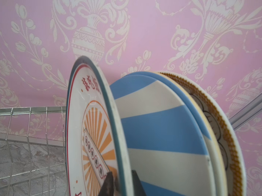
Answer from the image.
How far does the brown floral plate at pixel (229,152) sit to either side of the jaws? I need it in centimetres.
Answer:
About 8.3 centimetres right, I think.
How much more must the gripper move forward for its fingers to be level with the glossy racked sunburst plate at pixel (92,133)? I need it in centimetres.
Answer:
About 6.1 centimetres.
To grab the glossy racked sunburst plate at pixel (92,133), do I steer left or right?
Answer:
Confirmed: left.
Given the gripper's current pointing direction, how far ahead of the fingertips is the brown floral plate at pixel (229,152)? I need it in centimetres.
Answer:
Around 0.8 centimetres to go.
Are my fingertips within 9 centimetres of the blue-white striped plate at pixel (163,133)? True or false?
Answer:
True
